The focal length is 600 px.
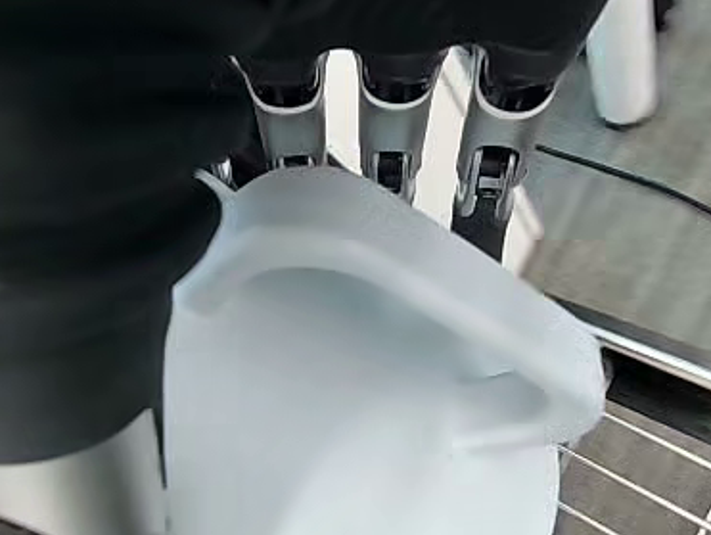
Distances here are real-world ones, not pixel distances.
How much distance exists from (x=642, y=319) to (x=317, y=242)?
61.1 cm

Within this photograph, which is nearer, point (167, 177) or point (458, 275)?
point (167, 177)

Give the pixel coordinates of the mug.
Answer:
(361, 445)

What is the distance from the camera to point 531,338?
0.352ft

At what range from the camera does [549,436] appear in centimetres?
12.1

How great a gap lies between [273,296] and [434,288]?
0.104 ft

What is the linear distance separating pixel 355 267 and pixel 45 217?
0.169ft

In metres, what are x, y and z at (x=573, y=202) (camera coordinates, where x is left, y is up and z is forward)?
(-0.242, 0.070, 0.686)

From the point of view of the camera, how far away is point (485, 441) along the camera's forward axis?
0.126 metres

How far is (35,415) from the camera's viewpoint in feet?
0.196

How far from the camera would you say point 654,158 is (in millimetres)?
663

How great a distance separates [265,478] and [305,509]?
0.44 inches

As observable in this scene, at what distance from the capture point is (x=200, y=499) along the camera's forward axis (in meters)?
0.109

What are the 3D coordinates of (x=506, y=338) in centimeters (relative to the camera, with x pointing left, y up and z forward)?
(-2.6, -1.3, 10.5)

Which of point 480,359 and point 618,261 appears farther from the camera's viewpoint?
point 618,261

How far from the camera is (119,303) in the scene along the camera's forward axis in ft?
0.189

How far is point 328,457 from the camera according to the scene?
4.64 inches

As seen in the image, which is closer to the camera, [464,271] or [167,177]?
[167,177]
